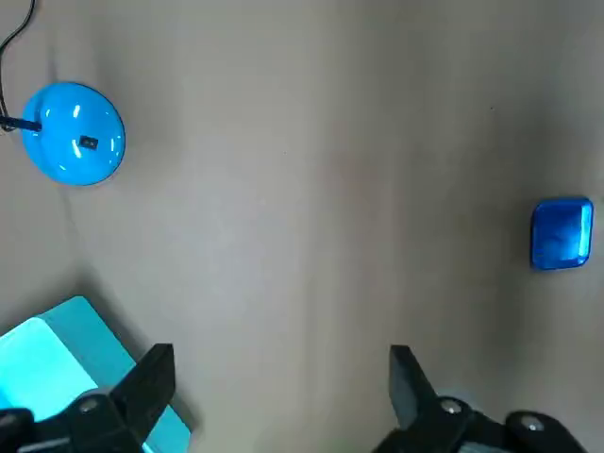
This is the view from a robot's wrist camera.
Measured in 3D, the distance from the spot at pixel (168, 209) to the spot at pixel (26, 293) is 0.270 m.
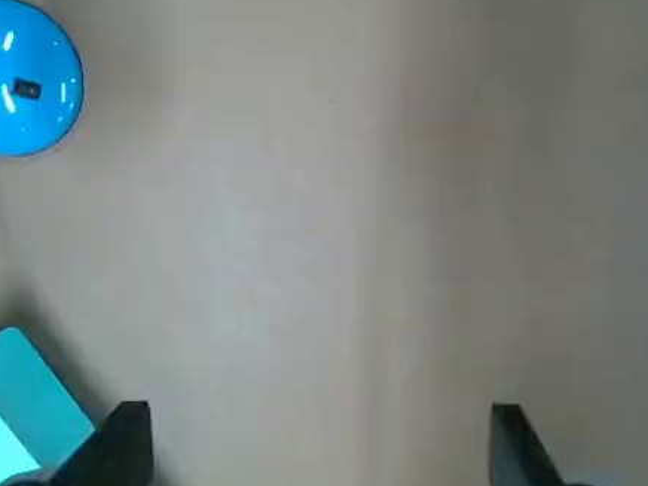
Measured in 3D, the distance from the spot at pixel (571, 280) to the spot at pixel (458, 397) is 0.167 m.
